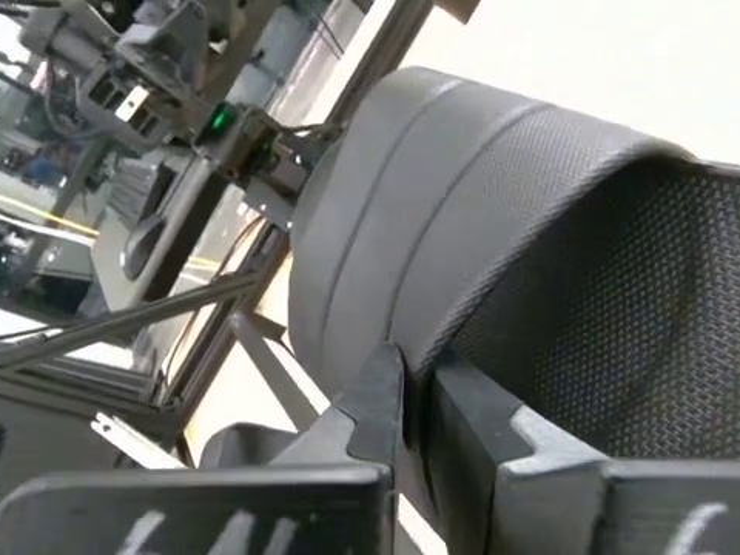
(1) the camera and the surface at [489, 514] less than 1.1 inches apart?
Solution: No.
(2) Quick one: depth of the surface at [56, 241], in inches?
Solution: 128.6 inches.
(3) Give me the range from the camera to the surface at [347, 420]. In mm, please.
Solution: 69 millimeters.
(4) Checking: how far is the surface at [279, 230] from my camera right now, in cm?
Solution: 65.4 centimeters.
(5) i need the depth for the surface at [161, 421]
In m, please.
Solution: 0.640 meters.
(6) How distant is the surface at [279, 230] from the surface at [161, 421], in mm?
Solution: 290 millimeters.
